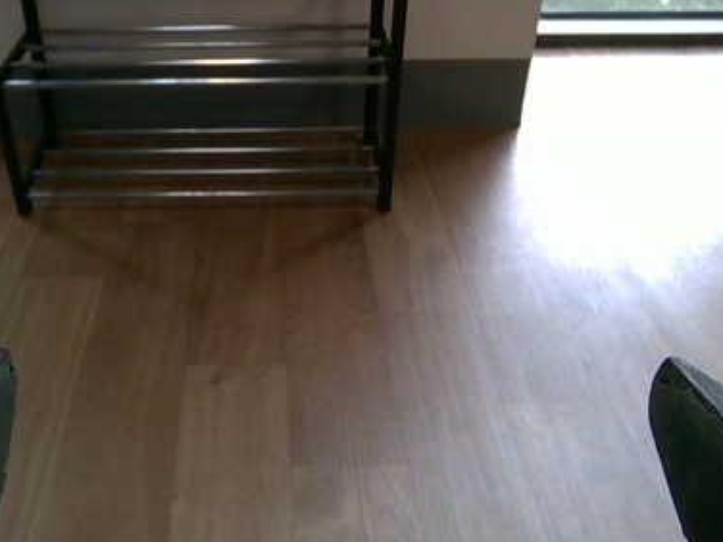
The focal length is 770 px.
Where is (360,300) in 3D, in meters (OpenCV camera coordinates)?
(-0.003, 0.033, 0.887)

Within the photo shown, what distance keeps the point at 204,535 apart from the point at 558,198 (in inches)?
26.59

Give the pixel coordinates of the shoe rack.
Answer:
(204, 52)

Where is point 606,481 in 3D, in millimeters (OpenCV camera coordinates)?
(213, 184, 719)

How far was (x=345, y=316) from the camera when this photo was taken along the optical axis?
865 millimetres

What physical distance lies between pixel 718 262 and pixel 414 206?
37.5cm

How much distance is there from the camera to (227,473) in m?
0.688

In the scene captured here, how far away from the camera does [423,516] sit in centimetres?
67.5

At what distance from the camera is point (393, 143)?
98.6 cm

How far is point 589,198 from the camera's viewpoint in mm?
1087

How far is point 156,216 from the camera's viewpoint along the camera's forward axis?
99.6cm

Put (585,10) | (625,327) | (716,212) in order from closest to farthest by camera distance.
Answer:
(625,327)
(716,212)
(585,10)

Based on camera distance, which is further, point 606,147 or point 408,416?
point 606,147

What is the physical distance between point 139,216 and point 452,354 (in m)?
0.451

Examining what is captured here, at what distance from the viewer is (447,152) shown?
1.172m

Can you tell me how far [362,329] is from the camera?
0.850 meters

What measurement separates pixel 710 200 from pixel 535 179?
0.233 m

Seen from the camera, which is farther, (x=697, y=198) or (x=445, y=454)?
(x=697, y=198)
